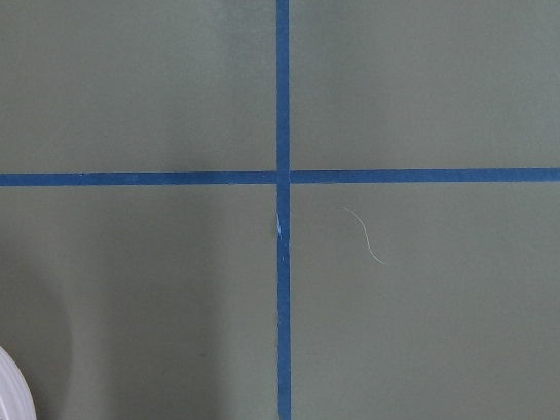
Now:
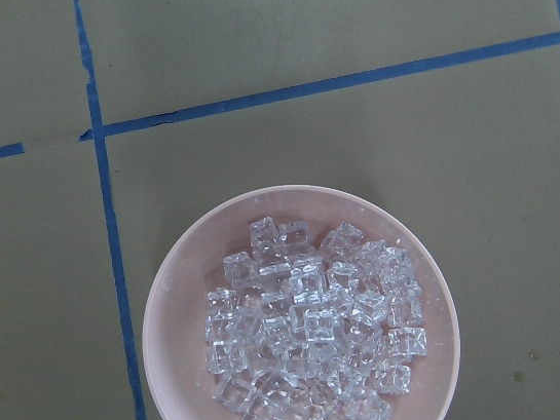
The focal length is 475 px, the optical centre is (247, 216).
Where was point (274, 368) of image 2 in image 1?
out of view
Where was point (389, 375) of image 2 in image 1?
out of view
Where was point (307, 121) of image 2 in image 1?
[10, 213]
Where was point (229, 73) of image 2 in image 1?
out of view
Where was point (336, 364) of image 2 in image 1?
out of view
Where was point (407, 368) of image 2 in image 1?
out of view
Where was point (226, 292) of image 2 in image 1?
out of view
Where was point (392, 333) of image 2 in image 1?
out of view
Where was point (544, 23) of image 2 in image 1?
[262, 158]
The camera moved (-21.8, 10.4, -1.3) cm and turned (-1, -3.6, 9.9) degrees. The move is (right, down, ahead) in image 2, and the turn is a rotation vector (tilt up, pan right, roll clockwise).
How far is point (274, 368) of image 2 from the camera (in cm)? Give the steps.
Same point in image 1: out of view, so can't triangulate
Depth by eye ≈ 36.2 cm
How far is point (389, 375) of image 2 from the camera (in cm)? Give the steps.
Same point in image 1: out of view, so can't triangulate
Depth by eye ≈ 34.3 cm
